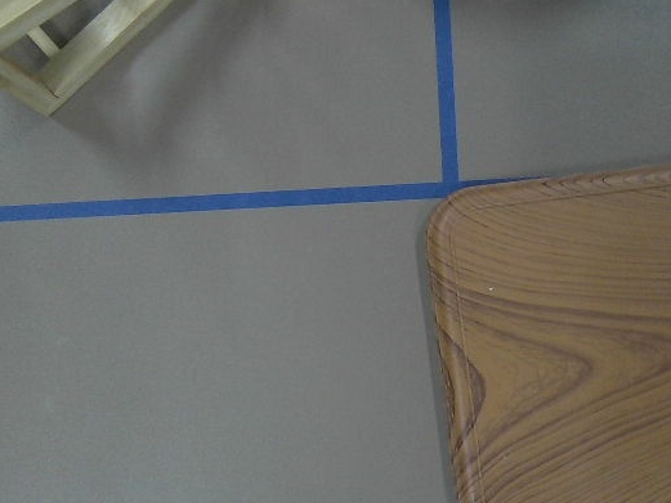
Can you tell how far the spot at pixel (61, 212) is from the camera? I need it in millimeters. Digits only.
377
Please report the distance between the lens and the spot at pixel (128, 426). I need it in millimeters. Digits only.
370
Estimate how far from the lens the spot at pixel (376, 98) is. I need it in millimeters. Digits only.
379
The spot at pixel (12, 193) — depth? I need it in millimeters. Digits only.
378
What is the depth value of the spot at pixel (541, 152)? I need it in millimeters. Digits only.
376
